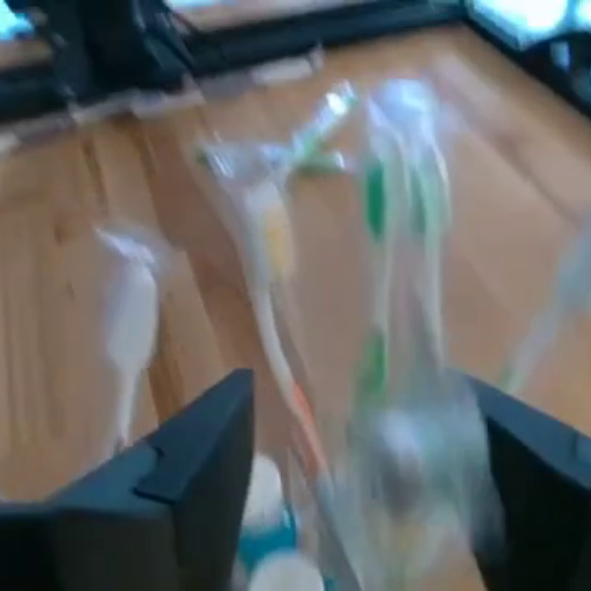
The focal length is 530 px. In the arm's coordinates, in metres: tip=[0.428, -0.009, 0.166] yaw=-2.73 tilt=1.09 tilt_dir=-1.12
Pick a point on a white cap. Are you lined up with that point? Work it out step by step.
White cap: at (263, 509)
Going straight down, the gripper lands: below the picture
Error right in the picture: about -0.029 m
Error up in the picture: about 0.003 m
Picture right, in the arm's axes = (cos(yaw), sin(yaw)) = (cos(-2.73), sin(-2.73)) = (-0.916, -0.400)
Picture up, in the arm's axes = (-sin(yaw), cos(yaw)) = (0.400, -0.916)
Move = error right * picture right + error up * picture up = -0.029 * (-0.916, -0.400) + 0.003 * (0.400, -0.916) = (0.028, 0.009) m
Goal = tip + move = (0.428, -0.009) + (0.028, 0.009) = (0.456, 0.000) m
Distance to move = sqrt(0.028^2 + 0.009^2) = 0.029 m
Lined up (within 0.02 m)? 0.029 >= 0.02, so no
